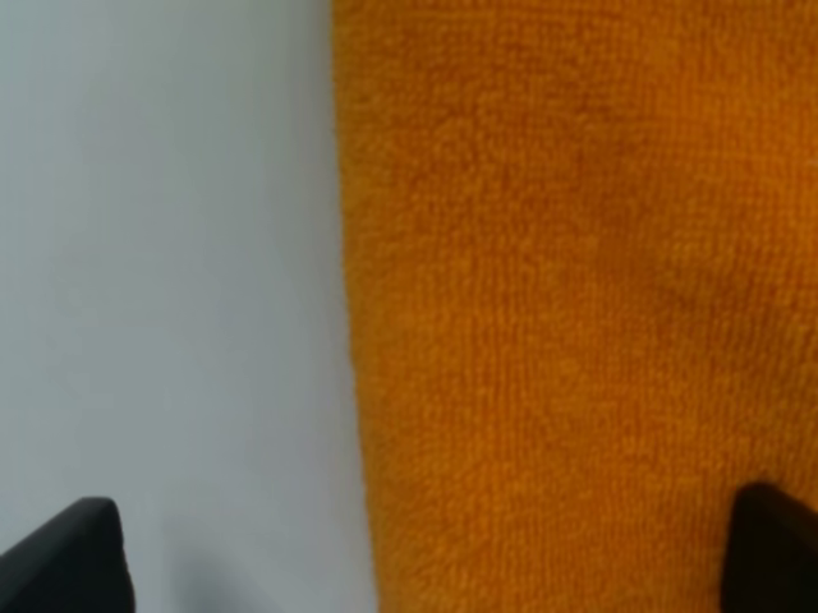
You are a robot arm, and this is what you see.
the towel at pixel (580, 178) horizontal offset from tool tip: right: 2.1 centimetres
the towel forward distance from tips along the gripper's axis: 0.8 centimetres
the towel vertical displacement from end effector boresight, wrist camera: up: 4.8 centimetres
